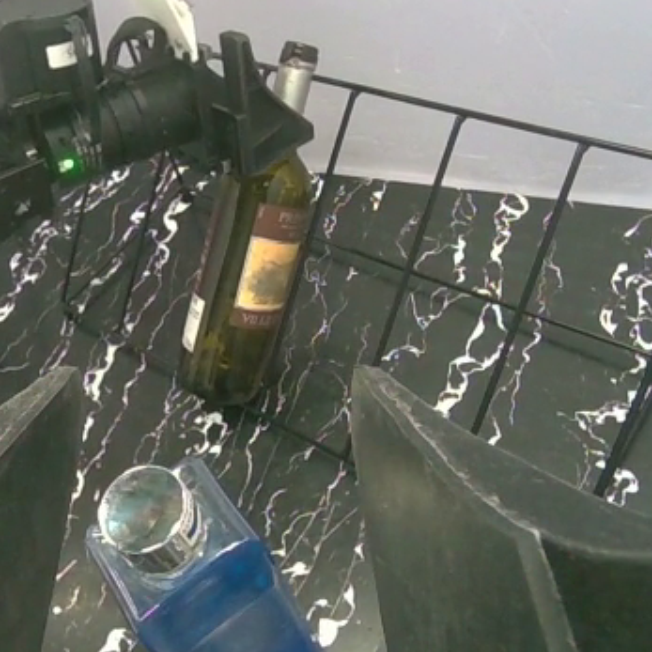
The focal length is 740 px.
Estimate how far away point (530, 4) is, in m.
0.59
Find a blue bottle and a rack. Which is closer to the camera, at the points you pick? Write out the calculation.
Blue bottle: pixel (203, 594), depth ≈ 28.2 cm
Rack: pixel (170, 185), depth ≈ 86.2 cm
Comparison: 28.2 < 86.2
Closer to the camera: blue bottle
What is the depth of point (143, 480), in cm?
27.2
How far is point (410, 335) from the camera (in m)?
0.65
